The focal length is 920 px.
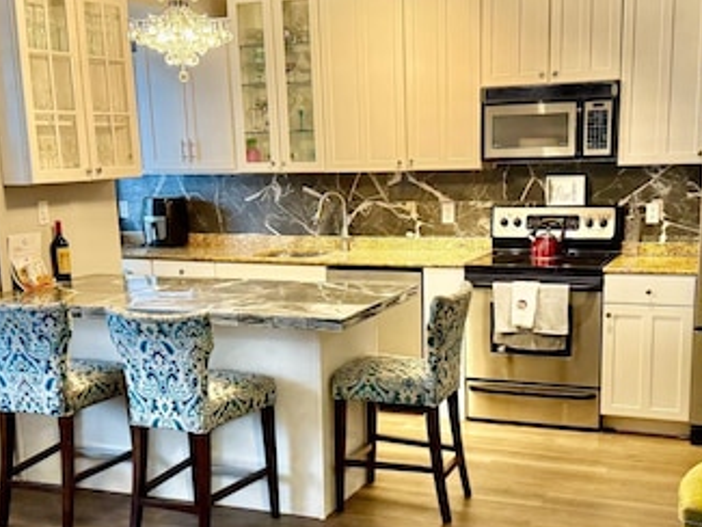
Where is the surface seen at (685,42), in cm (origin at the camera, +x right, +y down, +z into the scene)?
(176, -115, 489)

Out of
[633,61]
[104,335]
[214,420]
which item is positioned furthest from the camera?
[633,61]

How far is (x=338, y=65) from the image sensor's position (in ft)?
18.7

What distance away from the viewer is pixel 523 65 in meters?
5.25

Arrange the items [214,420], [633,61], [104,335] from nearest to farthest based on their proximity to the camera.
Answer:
[214,420], [104,335], [633,61]

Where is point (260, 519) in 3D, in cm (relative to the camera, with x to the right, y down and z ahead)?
(-39, 110, 389)

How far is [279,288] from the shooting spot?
424cm

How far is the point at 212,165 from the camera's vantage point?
6090 mm

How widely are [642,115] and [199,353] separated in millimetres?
2906

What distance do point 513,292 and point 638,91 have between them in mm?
1274

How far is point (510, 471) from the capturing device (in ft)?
14.4

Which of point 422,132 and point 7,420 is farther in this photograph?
point 422,132

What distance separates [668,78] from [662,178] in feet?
1.95

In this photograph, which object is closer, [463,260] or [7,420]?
[7,420]

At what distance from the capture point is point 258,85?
5.91m

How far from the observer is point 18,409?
3825 millimetres

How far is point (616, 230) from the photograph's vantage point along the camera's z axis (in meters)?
5.34

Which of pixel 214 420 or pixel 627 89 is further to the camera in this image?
pixel 627 89

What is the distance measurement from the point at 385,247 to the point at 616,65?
180cm

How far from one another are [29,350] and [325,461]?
4.18ft

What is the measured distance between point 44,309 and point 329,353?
3.75 ft

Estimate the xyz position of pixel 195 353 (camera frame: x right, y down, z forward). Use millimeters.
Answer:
(-569, 332, 3403)

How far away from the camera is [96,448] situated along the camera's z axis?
428cm
